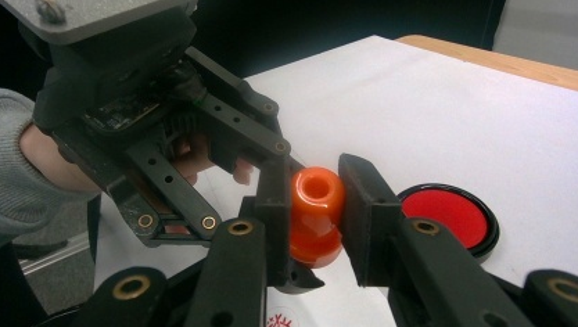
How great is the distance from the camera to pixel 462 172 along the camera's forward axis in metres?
0.26

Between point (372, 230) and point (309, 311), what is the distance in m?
0.14

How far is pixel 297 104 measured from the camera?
40.2 centimetres

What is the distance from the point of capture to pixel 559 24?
1.25 metres

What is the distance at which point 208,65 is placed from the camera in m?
0.14

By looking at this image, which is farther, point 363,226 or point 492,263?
point 492,263

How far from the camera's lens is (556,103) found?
1.031 ft

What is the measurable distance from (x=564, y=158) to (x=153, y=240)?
1.035 ft

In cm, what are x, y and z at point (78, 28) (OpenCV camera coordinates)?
(-5.3, -3.4, 7.4)

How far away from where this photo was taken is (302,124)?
14.18 inches

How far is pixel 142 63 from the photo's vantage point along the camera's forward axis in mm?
99

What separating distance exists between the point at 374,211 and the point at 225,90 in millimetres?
102

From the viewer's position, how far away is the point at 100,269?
9.29 inches

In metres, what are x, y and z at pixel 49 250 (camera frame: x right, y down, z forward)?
(-0.933, 0.337, 1.159)

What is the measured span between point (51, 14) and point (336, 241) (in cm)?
9.4

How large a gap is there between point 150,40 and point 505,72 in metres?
0.44

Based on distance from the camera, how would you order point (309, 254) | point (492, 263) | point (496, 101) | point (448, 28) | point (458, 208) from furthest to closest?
1. point (448, 28)
2. point (496, 101)
3. point (458, 208)
4. point (492, 263)
5. point (309, 254)

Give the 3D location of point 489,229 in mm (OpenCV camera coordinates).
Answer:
(131, 43, 196)

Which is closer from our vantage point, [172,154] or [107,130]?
[107,130]

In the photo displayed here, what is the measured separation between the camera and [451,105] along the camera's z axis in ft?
1.12

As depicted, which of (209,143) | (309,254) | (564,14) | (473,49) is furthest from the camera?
(564,14)

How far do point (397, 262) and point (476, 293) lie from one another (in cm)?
1.9

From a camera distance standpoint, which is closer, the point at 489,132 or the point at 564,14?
the point at 489,132
